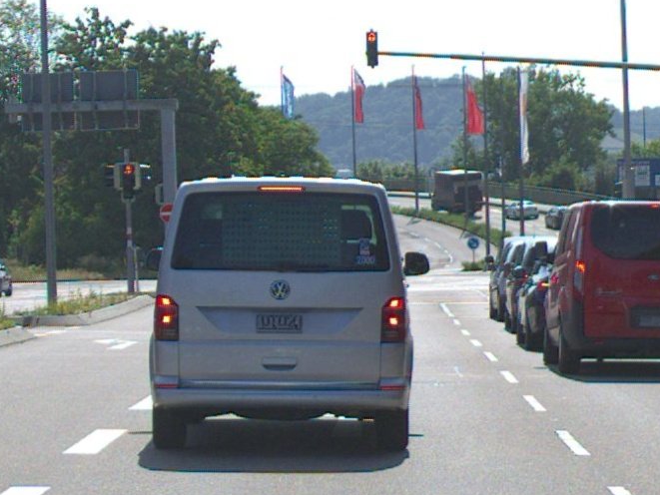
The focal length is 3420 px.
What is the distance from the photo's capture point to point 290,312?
2345 cm

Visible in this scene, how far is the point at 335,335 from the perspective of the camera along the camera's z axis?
76.7 feet

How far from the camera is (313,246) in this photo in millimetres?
23497

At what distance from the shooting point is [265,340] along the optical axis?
23.4 metres

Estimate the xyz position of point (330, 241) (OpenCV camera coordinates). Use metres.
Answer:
(0.01, -0.05, 23.53)

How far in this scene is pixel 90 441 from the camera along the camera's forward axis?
2455cm

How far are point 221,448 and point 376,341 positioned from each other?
55.1 inches

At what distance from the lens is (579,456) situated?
2343cm

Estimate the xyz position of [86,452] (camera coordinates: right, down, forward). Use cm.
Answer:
(-167, 140, 2350)

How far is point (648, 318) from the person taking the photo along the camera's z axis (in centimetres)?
3805

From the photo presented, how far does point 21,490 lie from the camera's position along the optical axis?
64.5 ft

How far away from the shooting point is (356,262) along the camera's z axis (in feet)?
77.0

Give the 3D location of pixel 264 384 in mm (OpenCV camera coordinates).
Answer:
(-447, 934, 23394)
